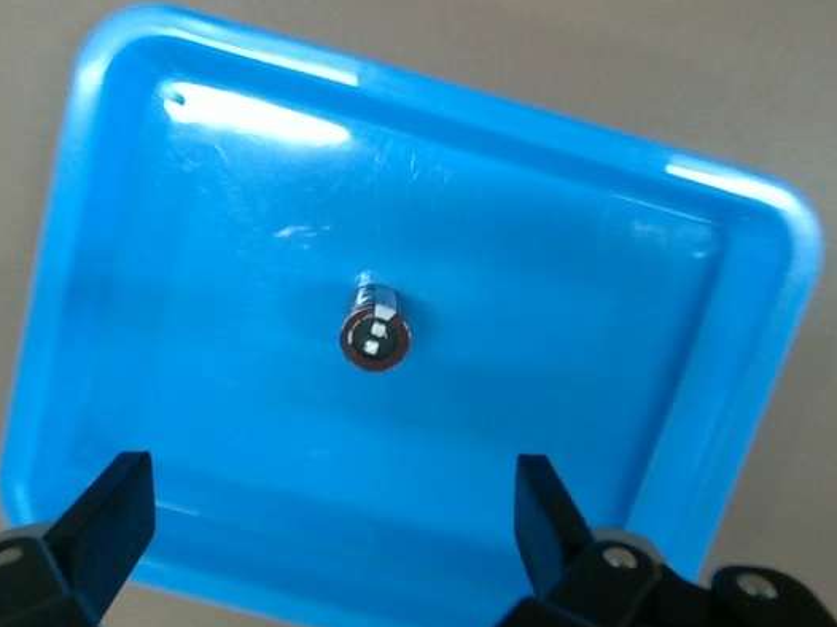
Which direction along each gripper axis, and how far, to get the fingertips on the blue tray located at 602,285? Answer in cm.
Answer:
Right by 12.2 centimetres, up by 3.6 centimetres, forward by 13.9 centimetres.
